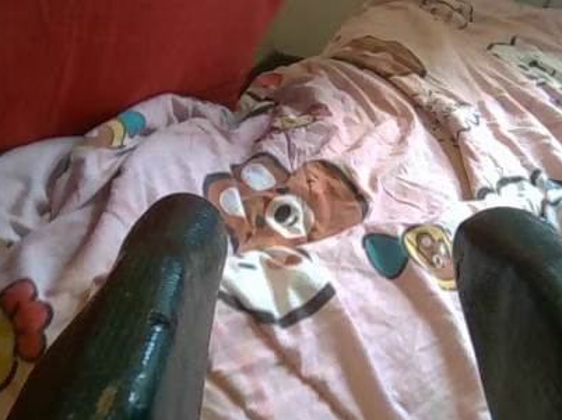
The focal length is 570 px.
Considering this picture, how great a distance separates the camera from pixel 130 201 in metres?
0.475

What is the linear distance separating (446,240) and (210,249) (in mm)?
482

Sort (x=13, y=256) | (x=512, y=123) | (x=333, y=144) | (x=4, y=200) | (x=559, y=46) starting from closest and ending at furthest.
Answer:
(x=13, y=256), (x=4, y=200), (x=333, y=144), (x=512, y=123), (x=559, y=46)

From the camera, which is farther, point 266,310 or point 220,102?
point 220,102

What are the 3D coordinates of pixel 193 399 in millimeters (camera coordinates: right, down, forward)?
(-13, 27, 83)

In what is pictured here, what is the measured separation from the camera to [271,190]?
62.4cm

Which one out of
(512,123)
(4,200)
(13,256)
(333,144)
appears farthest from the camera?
(512,123)

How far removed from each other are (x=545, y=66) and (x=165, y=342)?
43.94 inches

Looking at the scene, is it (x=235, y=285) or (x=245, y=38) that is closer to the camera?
(x=235, y=285)

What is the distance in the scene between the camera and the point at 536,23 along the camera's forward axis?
118.4 centimetres

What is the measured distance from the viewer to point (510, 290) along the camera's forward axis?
79mm

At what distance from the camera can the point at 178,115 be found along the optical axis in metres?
0.703

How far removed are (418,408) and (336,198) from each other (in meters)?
0.262

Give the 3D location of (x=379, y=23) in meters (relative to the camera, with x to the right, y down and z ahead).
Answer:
(0.192, -0.367, 1.108)

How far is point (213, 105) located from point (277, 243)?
0.306 metres

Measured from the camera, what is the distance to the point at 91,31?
48.2 cm

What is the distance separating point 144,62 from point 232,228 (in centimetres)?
19.7

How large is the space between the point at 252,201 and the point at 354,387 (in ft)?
0.804

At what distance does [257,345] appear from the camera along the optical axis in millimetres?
409

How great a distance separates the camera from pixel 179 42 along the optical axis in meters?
0.620

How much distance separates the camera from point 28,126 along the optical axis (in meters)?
0.507

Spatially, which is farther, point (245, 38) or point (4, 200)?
point (245, 38)

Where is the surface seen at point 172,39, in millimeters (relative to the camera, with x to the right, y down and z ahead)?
(-114, -179, 600)
